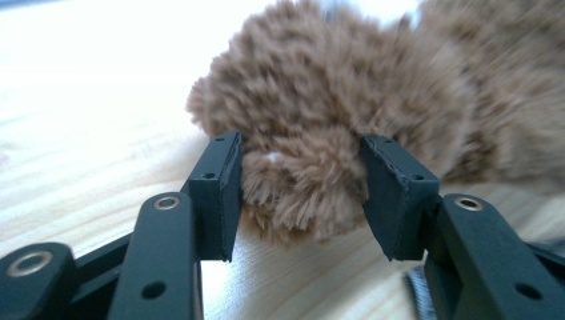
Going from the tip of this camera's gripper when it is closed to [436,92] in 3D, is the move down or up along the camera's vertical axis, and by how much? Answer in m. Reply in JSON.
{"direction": "up", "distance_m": 0.021}

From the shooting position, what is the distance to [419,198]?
0.08 meters

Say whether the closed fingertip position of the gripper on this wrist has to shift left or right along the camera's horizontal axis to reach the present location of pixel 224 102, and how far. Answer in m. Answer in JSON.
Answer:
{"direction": "left", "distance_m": 0.029}

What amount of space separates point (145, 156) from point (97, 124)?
0.05m

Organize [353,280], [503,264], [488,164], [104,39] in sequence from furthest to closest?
[104,39]
[353,280]
[488,164]
[503,264]

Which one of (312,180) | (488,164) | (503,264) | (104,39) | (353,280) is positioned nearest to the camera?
(503,264)

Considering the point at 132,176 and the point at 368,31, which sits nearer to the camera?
the point at 368,31

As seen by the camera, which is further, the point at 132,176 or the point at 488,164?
the point at 132,176

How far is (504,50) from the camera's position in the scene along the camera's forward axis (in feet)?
0.41

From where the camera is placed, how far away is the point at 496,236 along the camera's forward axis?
61mm

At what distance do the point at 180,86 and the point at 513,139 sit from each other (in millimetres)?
226

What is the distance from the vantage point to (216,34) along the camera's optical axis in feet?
0.94

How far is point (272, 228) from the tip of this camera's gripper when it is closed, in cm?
3.2

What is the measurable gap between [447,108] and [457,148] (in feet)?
0.07

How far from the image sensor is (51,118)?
0.702 ft

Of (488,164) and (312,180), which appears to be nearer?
(312,180)

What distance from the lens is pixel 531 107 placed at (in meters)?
0.12

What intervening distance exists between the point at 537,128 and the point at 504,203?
0.10m

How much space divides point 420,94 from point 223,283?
13.5 centimetres

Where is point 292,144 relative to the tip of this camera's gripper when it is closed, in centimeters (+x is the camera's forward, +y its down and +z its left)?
(0.2, -0.1, 0.1)

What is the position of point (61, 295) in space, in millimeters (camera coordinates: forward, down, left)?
(52, 24, 40)

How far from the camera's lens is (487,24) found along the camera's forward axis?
126 millimetres

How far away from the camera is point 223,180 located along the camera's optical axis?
0.08 meters

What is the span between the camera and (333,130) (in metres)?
0.11

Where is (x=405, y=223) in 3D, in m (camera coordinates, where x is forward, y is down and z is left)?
(0.080, 0.018, -0.034)

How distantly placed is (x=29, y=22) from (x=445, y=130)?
36.9 centimetres

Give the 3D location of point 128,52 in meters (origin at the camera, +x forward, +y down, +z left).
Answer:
(0.262, -0.098, 0.140)
